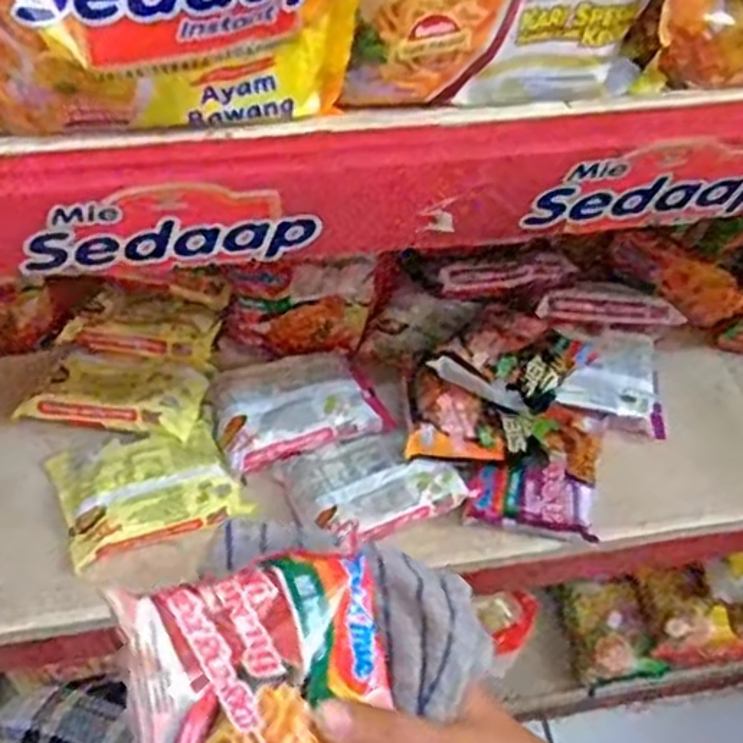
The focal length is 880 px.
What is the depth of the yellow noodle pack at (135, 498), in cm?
69.5
